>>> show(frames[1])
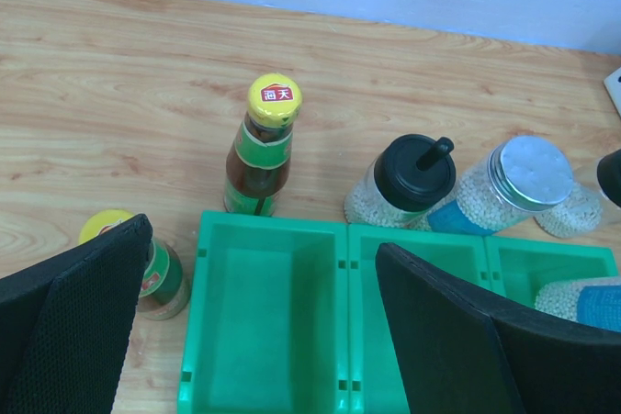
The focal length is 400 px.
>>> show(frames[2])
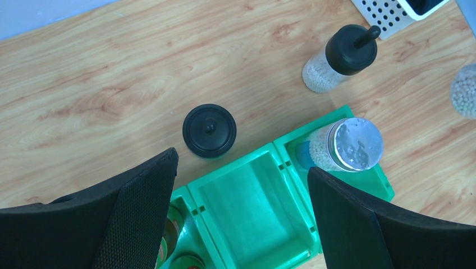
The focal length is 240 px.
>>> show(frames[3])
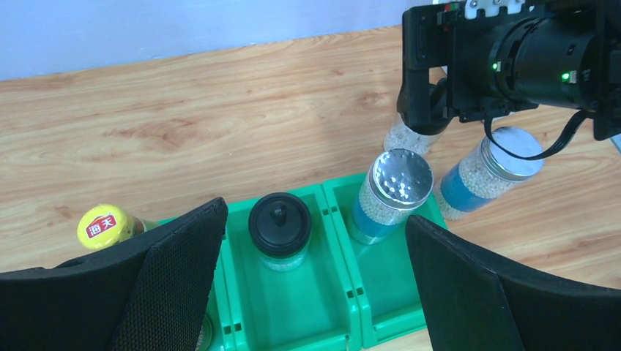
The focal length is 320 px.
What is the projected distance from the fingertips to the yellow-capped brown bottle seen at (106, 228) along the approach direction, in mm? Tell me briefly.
About 26 mm, forward only.
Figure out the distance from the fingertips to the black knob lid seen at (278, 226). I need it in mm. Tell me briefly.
About 152 mm straight-line.
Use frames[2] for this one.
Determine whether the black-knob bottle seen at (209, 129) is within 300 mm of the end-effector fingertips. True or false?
true
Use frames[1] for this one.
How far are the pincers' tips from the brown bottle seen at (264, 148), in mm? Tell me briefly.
I'd put it at 126 mm.
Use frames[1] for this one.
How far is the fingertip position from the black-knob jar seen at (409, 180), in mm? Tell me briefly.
206 mm from the fingertips.
